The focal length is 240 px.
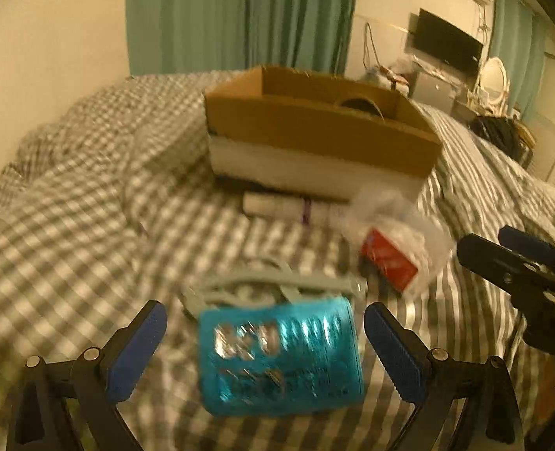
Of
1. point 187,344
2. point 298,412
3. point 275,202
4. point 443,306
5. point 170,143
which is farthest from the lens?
point 170,143

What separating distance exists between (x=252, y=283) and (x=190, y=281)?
1.92 inches

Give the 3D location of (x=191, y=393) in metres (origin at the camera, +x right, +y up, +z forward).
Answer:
(-0.052, -0.103, 0.115)

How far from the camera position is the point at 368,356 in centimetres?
13.5

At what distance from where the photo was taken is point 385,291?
0.556 ft

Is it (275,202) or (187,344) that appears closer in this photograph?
(187,344)

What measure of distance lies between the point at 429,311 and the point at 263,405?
0.150m

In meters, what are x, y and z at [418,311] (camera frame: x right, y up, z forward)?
(0.115, -0.068, 0.162)

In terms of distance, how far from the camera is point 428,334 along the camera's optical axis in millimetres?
147

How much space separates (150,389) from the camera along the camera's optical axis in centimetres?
10.9

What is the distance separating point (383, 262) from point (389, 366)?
3.87 inches

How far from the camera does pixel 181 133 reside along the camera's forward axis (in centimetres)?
31.3

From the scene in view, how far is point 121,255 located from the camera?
0.510 feet

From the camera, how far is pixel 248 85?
27.8cm

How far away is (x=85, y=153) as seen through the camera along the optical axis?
0.812ft

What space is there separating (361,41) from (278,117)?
7.280ft

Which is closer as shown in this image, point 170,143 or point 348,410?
point 348,410

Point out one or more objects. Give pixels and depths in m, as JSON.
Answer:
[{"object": "cardboard box", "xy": [321, 132], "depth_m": 0.184}, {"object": "checked bedspread", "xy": [71, 218], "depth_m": 0.147}, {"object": "white tube", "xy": [294, 208], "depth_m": 0.231}, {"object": "blue blister pack", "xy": [280, 356], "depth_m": 0.123}]
